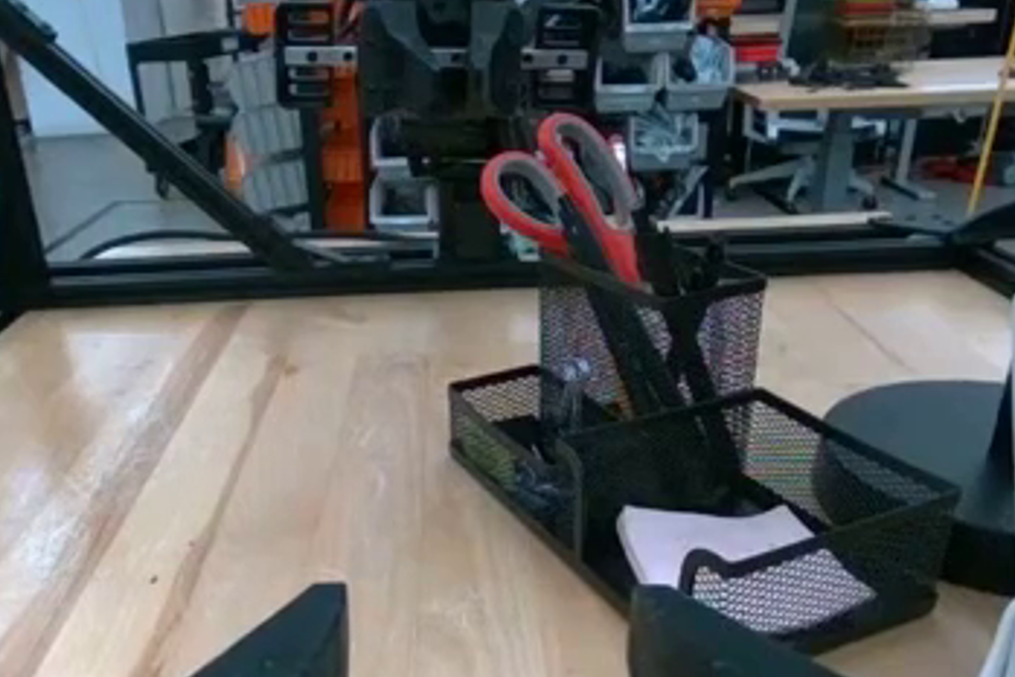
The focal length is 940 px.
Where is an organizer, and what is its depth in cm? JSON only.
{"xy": [725, 457], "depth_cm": 40.8}
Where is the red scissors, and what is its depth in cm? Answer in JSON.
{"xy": [577, 169], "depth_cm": 44.3}
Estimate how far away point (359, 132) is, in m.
2.363
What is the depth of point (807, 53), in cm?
245.2
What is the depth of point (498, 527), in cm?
41.8
